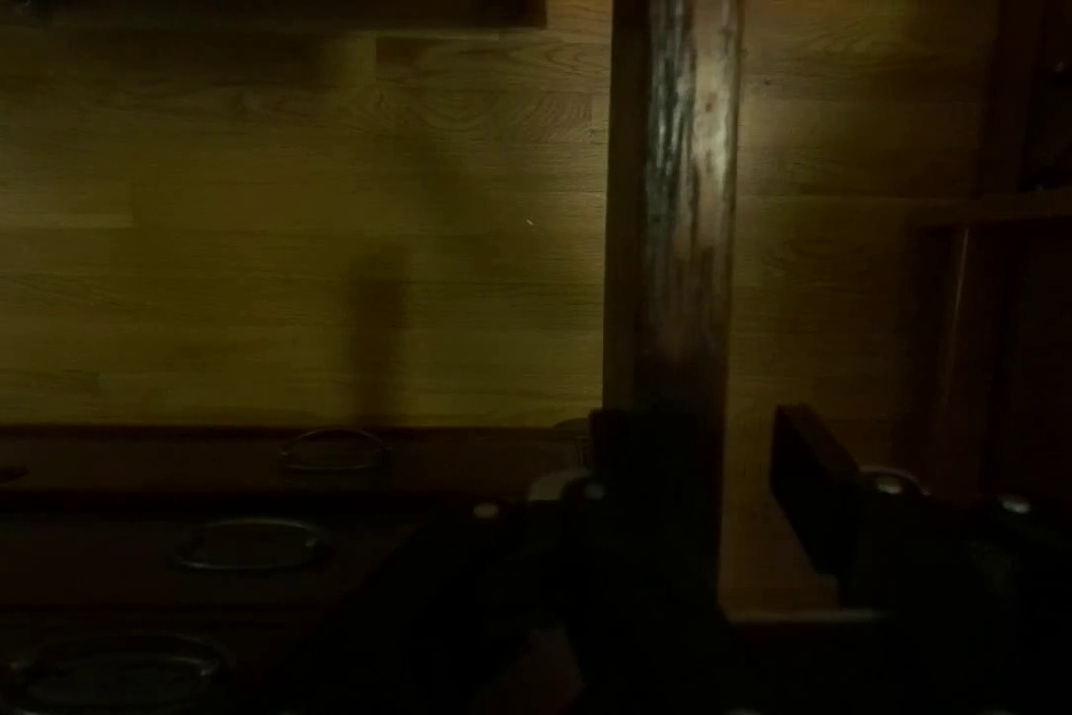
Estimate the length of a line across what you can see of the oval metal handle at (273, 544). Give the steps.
True size ≈ 9.9 cm
Edge pixels: (179, 544), (328, 544)
Apparent size = 328 - 179 = 149 px
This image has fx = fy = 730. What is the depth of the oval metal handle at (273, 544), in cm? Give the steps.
Depth = focal length × true size / apparent size = 730 × 9.9 / 149 = 48.5 cm
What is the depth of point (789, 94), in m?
0.89
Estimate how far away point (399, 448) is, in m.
0.72
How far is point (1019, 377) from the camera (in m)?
0.81
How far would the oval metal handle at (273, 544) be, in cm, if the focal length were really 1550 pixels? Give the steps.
Depth = focal length × true size / apparent size = 1550 × 9.9 / 149 = 103.0 cm
